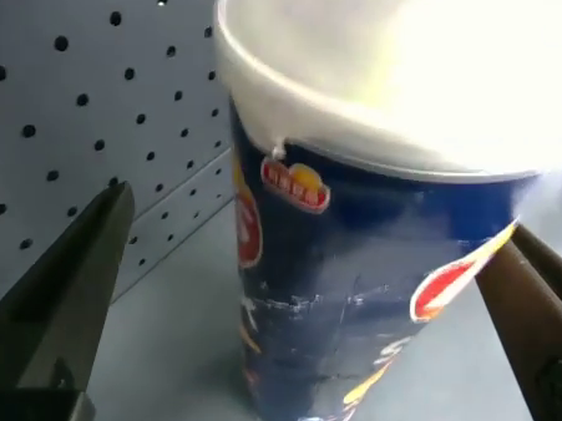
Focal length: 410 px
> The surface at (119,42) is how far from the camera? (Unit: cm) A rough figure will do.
16 cm
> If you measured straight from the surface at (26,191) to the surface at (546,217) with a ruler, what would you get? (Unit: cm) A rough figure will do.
35 cm
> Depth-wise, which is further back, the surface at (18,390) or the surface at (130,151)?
The surface at (130,151)
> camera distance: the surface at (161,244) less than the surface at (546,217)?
Yes
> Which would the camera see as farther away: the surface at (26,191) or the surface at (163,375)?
The surface at (163,375)
